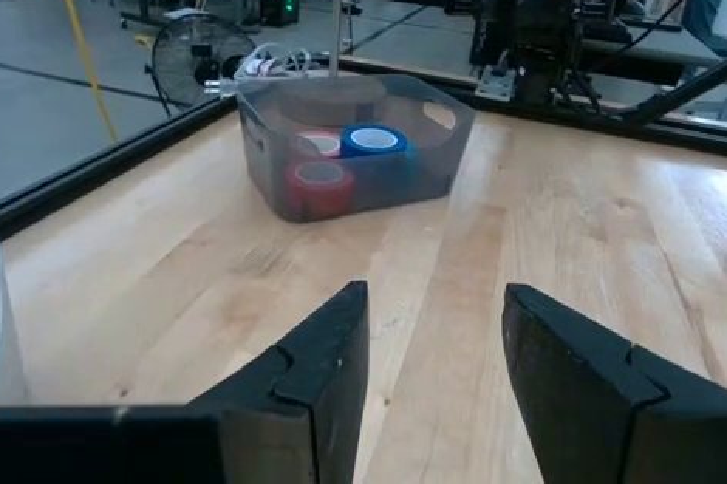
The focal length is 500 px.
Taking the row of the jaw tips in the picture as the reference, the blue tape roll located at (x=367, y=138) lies above it.
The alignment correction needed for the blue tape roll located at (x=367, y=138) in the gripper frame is 0.029 m to the left and 0.039 m down.
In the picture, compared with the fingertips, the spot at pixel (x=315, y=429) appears lower.
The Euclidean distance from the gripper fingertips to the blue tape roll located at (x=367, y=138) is 0.362 m.
